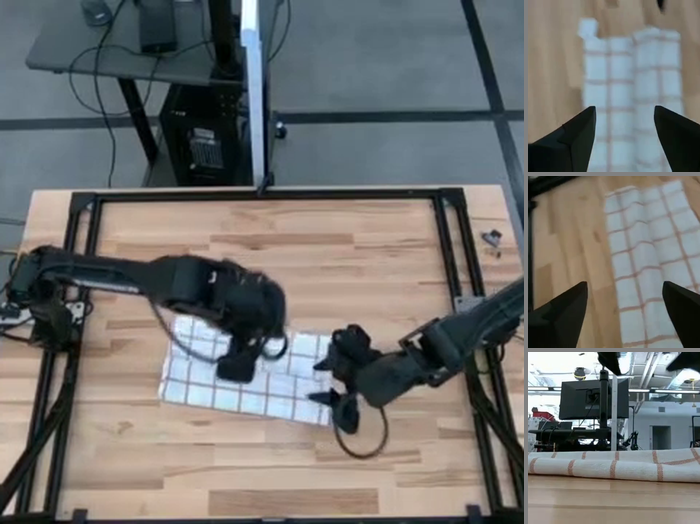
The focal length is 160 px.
(1) wrist camera vertical offset from the tool axis to the small white tag located at (586, 28)
Report lengths in centimetres. Answer in a sentence.
Solution: In the tool frame, the small white tag located at (586, 28)'s up/down displacement from the approach line is 6.3 centimetres up.
(2) what's the side-to-side gap from the fingers to the small white tag located at (586, 28)
Report lengths in centimetres. Answer in a sentence.
Solution: Laterally, the small white tag located at (586, 28) lies away from the gripper tips by 6.6 centimetres left.
